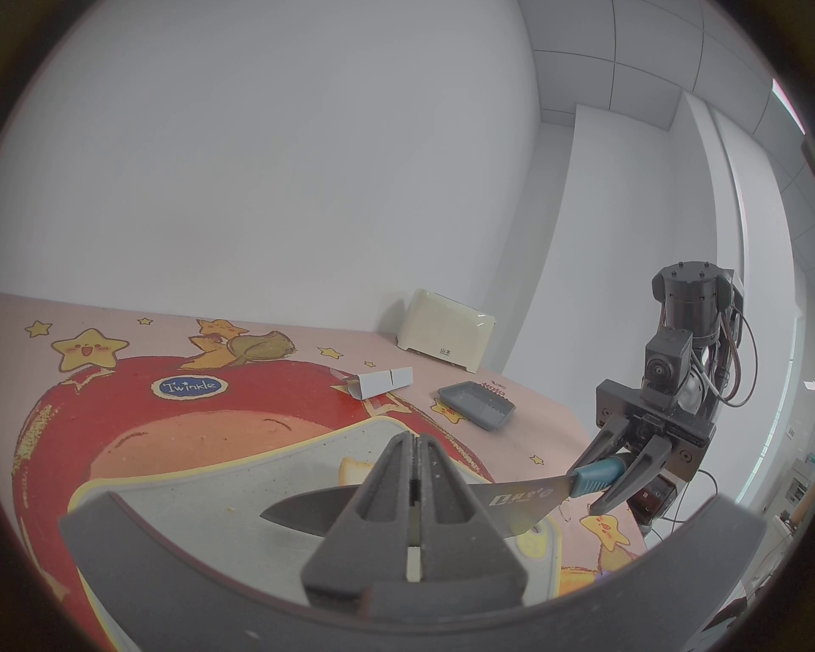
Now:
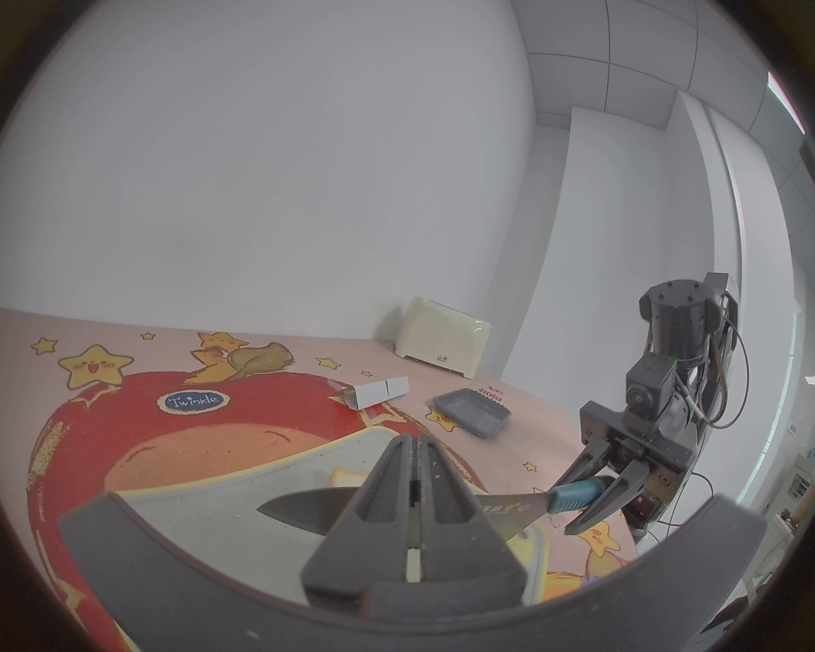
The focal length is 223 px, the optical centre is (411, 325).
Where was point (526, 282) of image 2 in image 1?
[529, 279]
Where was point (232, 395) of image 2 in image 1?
[230, 382]
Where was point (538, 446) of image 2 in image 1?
[544, 440]
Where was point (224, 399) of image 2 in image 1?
[222, 385]
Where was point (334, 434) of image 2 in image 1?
[337, 423]
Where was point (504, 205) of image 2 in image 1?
[508, 201]
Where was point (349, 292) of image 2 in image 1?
[352, 282]
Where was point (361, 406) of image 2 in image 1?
[364, 396]
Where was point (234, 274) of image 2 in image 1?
[236, 260]
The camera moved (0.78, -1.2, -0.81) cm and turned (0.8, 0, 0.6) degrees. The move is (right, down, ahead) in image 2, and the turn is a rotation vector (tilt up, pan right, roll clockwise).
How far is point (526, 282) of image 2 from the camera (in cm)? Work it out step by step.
Match in image 1: (529, 279)
Lens distortion: too large to triangulate
Depth ≈ 137.0 cm
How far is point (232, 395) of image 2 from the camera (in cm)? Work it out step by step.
Match in image 1: (230, 382)
Lens distortion: too large to triangulate
Depth ≈ 17.8 cm
